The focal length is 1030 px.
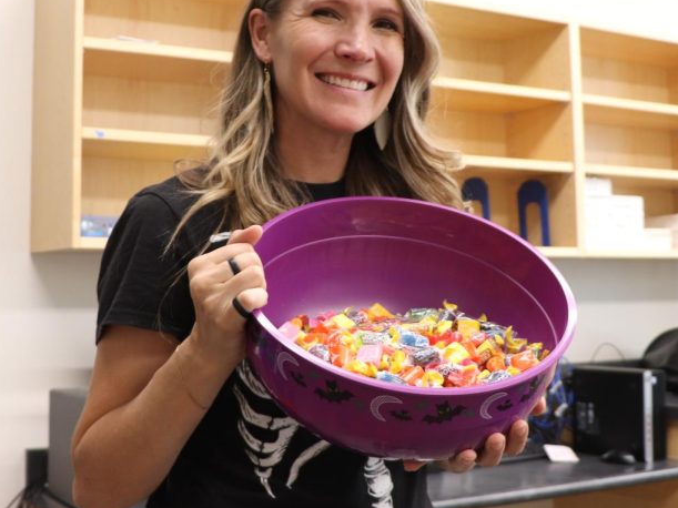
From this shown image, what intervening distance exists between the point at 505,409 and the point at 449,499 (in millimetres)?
1630

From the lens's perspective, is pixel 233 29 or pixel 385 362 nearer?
pixel 385 362

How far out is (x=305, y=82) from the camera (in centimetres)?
110

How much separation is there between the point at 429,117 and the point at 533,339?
0.33 meters

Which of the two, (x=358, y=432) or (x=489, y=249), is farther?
(x=489, y=249)

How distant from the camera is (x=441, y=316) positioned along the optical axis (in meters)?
1.16

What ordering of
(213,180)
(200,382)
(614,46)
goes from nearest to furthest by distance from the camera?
(200,382)
(213,180)
(614,46)

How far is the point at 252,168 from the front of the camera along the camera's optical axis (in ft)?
3.61

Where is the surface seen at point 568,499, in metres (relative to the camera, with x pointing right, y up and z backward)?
(0.73, -0.79, -3.45)

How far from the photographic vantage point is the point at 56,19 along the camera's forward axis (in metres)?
2.43

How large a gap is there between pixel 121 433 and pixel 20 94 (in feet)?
5.82

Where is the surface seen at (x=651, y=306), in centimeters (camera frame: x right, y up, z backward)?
(111, -18, -378)

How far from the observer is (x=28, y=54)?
8.36 feet

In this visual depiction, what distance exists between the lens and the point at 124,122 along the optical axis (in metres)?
2.63

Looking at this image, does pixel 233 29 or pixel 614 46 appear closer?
pixel 233 29

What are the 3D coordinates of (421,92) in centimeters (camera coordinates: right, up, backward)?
(10, 19, -124)

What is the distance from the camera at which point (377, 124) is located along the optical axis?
1.23 metres

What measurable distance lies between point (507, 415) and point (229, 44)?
6.79 ft

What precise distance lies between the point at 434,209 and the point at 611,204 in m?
2.32

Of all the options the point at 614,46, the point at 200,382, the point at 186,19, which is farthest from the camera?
the point at 614,46

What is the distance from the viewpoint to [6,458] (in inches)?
98.5

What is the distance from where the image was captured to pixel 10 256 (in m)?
2.51

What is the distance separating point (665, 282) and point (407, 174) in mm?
2836
